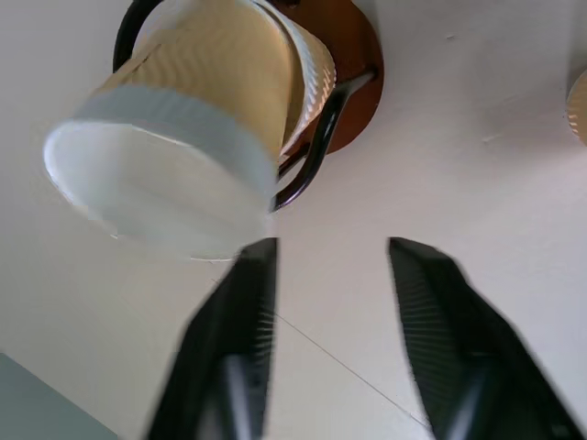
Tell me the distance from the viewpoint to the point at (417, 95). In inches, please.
9.0
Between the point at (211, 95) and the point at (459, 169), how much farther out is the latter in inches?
5.2
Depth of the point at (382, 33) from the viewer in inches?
8.5
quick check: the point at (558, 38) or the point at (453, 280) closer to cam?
point at (453, 280)
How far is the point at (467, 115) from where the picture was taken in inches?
8.9
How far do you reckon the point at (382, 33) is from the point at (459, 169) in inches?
4.0
